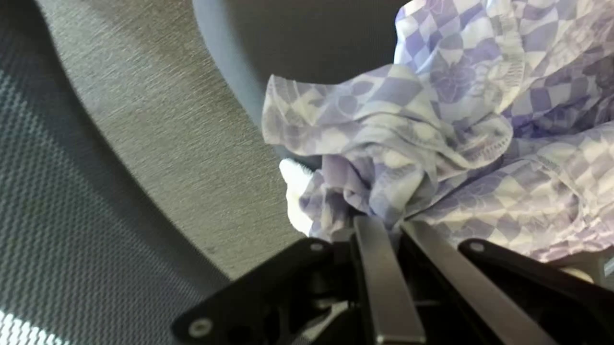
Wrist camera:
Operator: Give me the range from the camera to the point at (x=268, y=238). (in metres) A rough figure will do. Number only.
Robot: 1.48
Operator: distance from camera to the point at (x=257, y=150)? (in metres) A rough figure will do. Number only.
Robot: 1.25
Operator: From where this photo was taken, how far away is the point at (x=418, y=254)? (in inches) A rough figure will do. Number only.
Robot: 5
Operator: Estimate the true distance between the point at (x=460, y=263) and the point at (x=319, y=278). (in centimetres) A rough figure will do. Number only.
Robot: 4
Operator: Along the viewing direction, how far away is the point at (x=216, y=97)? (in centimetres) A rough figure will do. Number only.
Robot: 116
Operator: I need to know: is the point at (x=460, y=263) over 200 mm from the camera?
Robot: Nope
